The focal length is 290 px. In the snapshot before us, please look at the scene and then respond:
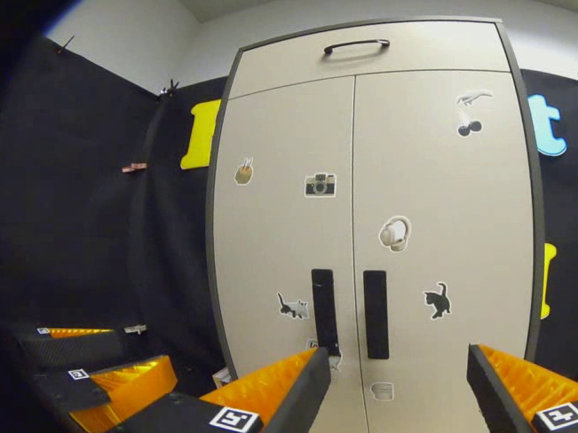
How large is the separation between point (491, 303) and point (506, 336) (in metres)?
0.07

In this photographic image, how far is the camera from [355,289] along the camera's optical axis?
0.42 m

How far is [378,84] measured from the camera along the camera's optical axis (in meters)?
0.41

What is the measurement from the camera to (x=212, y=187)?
526 millimetres

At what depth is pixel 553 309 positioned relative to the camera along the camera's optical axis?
0.60 meters

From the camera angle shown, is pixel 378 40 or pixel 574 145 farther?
pixel 574 145

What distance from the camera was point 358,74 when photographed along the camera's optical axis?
43.3 cm

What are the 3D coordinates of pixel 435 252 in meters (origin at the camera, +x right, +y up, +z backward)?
(0.205, -0.059, -0.359)

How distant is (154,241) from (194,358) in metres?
0.54

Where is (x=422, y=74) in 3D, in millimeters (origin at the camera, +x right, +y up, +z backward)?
(196, 272, -379)

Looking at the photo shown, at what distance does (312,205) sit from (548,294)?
88.9cm

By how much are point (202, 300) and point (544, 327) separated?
1253mm

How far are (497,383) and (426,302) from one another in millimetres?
310

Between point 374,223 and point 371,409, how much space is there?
39.5 cm

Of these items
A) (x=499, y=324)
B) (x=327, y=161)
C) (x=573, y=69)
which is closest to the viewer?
(x=499, y=324)

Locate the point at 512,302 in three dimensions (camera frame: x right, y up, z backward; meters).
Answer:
(0.309, -0.146, -0.296)

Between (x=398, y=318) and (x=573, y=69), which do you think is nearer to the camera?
(x=398, y=318)

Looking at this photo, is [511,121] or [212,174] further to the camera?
[212,174]

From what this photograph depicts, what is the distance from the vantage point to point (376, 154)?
41.2cm

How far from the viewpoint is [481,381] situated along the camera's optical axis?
9.3 centimetres

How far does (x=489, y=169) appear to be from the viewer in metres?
0.32

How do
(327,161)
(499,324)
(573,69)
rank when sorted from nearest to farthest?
(499,324) < (327,161) < (573,69)

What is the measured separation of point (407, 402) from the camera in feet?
1.21
